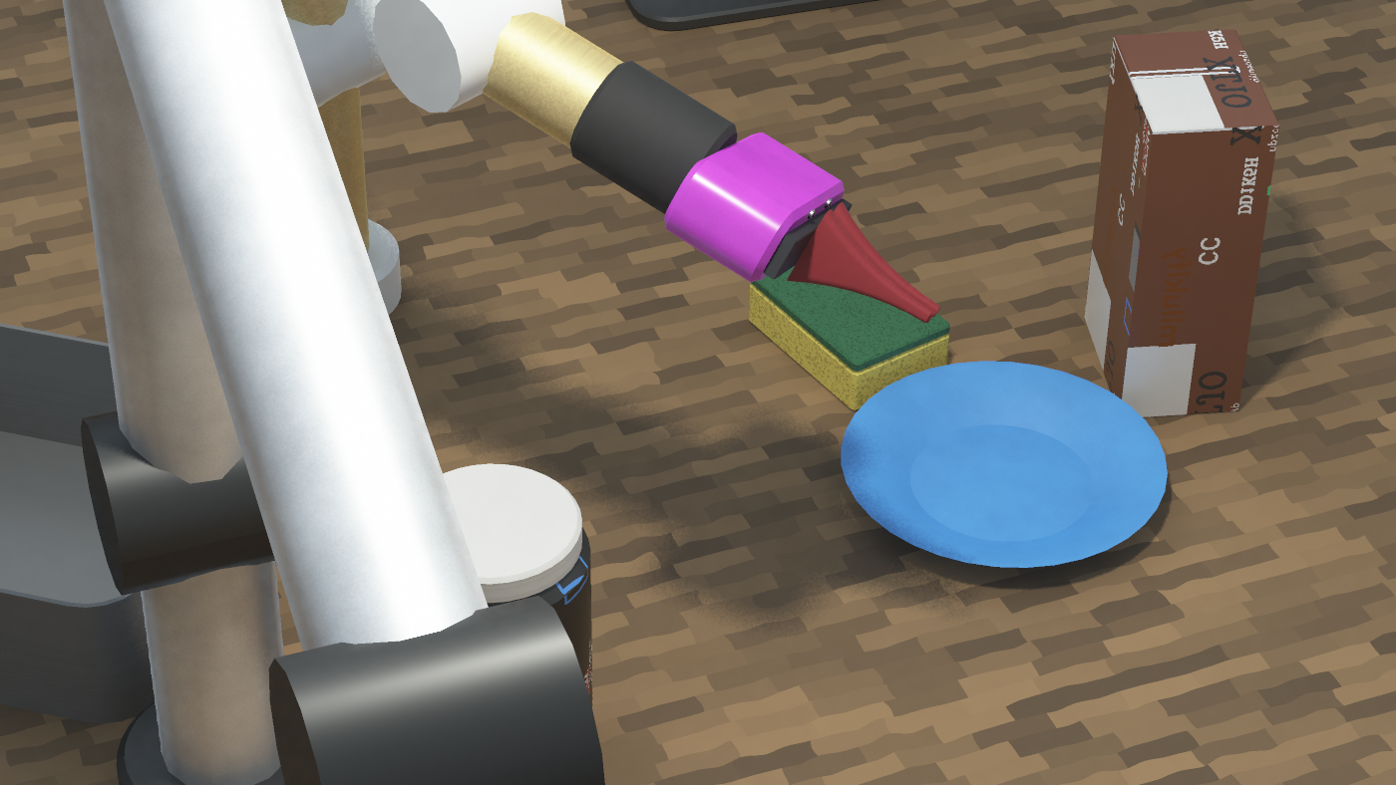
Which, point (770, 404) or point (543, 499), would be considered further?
point (770, 404)

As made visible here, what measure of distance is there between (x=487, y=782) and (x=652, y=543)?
0.71 meters

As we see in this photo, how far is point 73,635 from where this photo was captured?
1517 millimetres

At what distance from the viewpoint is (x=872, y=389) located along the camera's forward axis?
68.59 inches

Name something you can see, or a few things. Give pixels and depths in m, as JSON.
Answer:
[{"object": "box", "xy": [1180, 220], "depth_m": 1.664}]

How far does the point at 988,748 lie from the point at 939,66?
0.60m

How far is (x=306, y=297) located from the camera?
103.6cm

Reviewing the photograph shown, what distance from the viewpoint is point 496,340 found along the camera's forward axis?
1792mm

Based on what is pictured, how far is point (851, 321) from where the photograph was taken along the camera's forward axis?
1.75 meters

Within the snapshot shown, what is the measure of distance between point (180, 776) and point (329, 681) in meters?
0.54

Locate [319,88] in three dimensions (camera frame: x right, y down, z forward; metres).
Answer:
(-0.197, -0.158, 1.692)

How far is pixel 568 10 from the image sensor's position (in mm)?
2065

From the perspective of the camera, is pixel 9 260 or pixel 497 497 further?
pixel 9 260

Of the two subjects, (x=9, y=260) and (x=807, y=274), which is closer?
(x=807, y=274)

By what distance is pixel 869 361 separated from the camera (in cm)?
172.8

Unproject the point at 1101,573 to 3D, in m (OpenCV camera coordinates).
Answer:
(0.204, 0.091, 1.644)

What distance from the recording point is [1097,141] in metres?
1.95

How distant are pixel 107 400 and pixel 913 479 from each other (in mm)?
421
